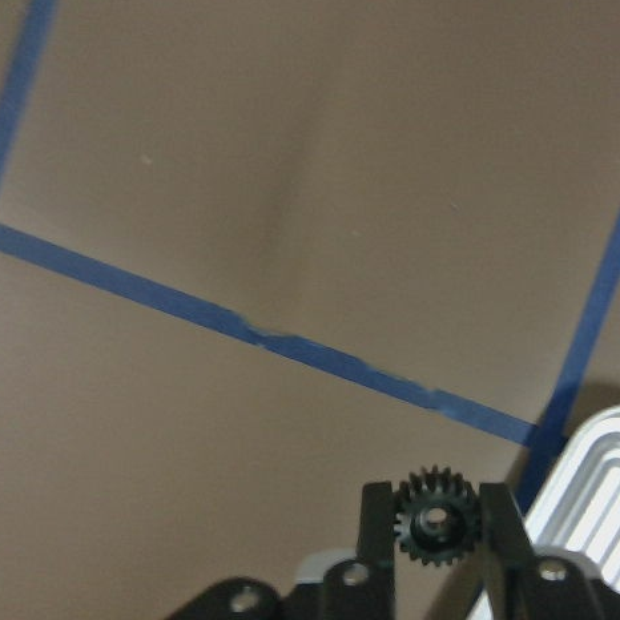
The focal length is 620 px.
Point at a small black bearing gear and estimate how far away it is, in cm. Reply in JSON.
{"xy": [438, 526], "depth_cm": 13.9}
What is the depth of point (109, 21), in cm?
23.2
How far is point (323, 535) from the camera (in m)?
0.26
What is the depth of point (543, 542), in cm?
26.0
